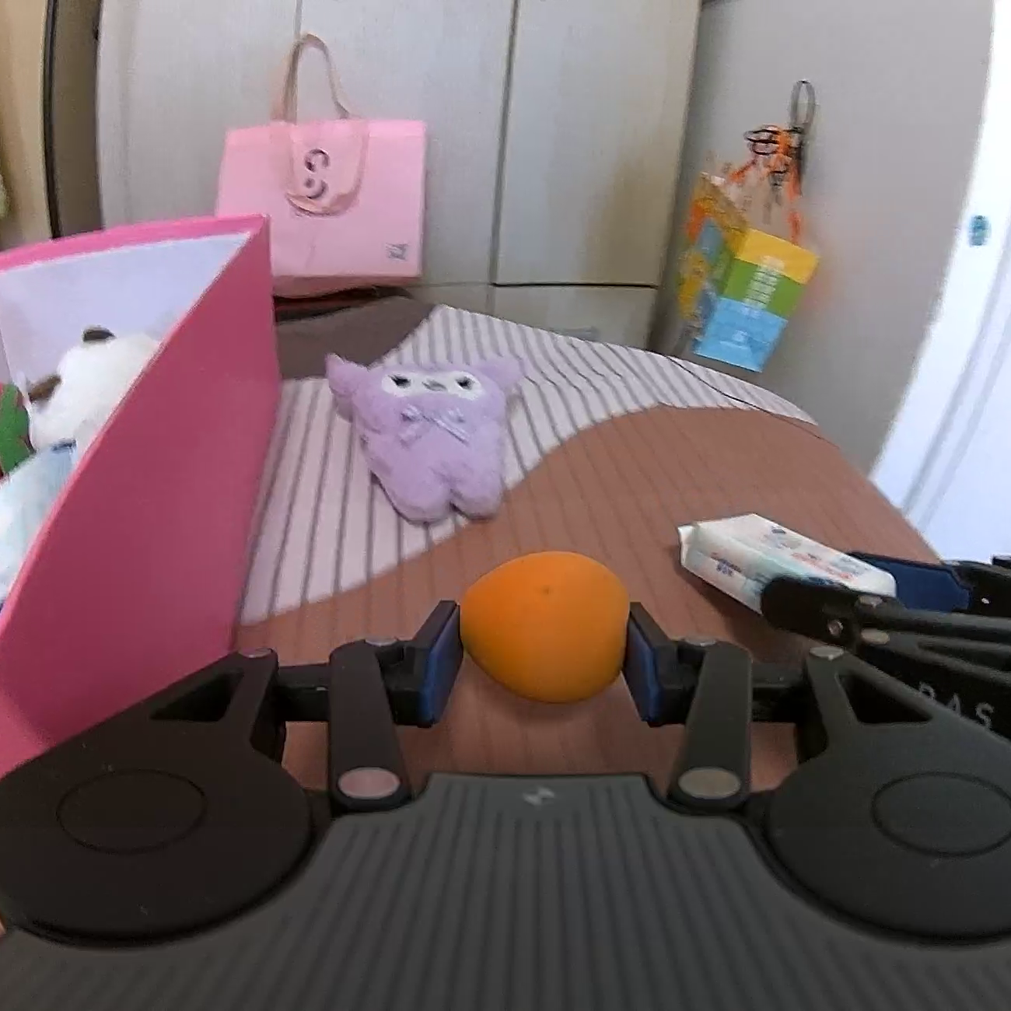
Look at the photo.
**Which is horizontally closer to the right edge of the image, the white plush toy or the orange ball?
(1) the orange ball
(2) the white plush toy**
(1) the orange ball

**If a plate must go to the left of both the white plush toy and the orange ball in the image, which one must it go beside, the orange ball or the white plush toy?
(1) the white plush toy
(2) the orange ball**
(1) the white plush toy

**If the left and right halves of the photo were swapped, would the part of the pink storage box near (124, 598) end up in the left half?
(1) no
(2) yes**
(1) no

